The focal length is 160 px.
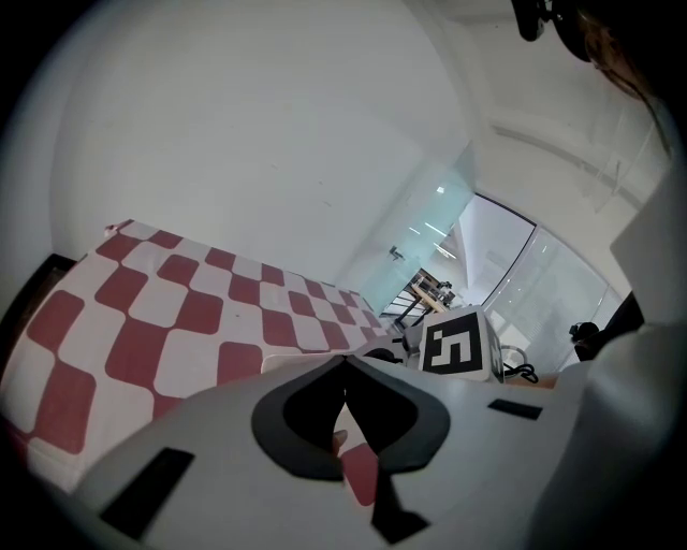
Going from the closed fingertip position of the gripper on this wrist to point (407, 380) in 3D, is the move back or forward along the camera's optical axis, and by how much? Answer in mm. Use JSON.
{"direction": "back", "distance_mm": 41}

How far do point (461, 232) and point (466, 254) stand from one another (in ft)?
1.94

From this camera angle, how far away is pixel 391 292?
2009 millimetres

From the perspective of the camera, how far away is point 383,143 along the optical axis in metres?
0.88

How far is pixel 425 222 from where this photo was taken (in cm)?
149.7

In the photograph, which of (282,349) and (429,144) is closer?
(282,349)

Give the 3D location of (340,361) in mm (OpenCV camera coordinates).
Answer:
(-1, 55, 97)

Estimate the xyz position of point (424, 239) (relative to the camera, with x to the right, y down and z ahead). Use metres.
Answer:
(0.898, -0.408, 1.655)

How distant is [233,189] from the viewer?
26.33 inches

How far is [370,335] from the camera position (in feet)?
1.53

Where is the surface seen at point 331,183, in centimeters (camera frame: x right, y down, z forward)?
(-7.2, -56.8, 91.1)

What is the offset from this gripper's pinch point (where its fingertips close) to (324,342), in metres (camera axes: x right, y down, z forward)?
(-0.047, 0.088, 0.220)

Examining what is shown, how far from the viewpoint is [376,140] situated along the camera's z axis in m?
0.85

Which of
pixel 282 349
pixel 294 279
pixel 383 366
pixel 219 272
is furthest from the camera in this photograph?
pixel 294 279

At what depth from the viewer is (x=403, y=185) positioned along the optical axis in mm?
1165

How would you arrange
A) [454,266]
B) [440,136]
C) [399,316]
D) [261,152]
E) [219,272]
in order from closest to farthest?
[219,272] → [261,152] → [440,136] → [399,316] → [454,266]

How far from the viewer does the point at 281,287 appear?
39.8 cm

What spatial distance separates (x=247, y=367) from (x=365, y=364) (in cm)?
18.8

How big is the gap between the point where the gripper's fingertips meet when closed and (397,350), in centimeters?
10.2

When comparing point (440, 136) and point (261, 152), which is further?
point (440, 136)

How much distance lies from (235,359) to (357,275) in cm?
139.4

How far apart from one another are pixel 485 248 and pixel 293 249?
11.114 ft

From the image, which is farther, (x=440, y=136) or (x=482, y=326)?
(x=440, y=136)

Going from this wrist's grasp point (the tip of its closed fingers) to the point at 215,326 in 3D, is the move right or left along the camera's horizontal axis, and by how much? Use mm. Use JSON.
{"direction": "left", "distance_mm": 202}

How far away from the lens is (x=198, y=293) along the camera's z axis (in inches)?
8.74

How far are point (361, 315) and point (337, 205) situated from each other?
2.569 feet

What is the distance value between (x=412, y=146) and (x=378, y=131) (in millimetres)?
346
